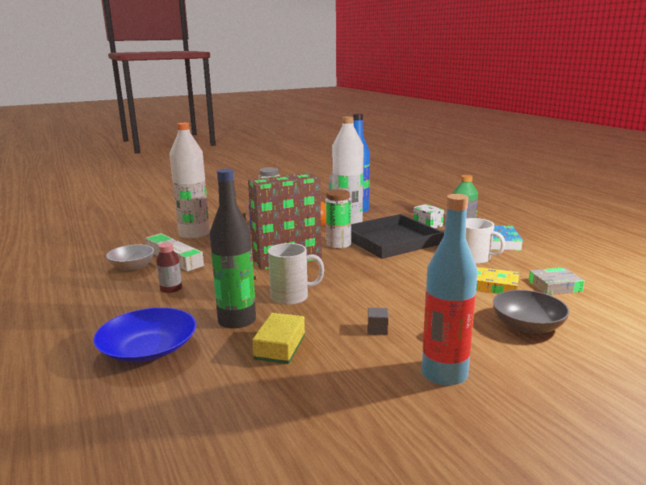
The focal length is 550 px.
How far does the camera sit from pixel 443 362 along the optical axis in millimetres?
859

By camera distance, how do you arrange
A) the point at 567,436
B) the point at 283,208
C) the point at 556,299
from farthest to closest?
the point at 283,208, the point at 556,299, the point at 567,436

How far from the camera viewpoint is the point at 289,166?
2367 mm

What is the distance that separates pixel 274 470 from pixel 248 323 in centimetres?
39.0

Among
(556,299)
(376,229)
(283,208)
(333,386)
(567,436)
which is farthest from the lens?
(376,229)

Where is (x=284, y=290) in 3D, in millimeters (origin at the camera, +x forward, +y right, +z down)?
(1133, -80, 100)

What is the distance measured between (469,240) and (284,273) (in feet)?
1.587

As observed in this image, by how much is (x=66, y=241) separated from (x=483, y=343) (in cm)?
115.4

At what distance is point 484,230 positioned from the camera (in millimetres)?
1308

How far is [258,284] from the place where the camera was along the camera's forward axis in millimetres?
1237

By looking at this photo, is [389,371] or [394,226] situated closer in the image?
[389,371]

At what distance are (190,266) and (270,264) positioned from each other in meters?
0.280

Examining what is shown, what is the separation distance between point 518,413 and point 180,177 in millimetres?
1038

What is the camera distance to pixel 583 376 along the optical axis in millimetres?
890

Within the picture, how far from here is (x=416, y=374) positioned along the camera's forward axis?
901mm

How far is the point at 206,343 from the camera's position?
1001mm

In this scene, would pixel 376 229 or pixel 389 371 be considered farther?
pixel 376 229

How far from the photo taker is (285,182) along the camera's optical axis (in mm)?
1269

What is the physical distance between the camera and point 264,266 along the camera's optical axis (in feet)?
4.317

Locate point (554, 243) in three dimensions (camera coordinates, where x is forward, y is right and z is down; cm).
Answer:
(145.0, 61.4, 0.3)

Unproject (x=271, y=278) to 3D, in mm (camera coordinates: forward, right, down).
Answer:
(1142, -107, 75)

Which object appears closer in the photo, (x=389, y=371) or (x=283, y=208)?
(x=389, y=371)

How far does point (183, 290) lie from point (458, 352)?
638 millimetres
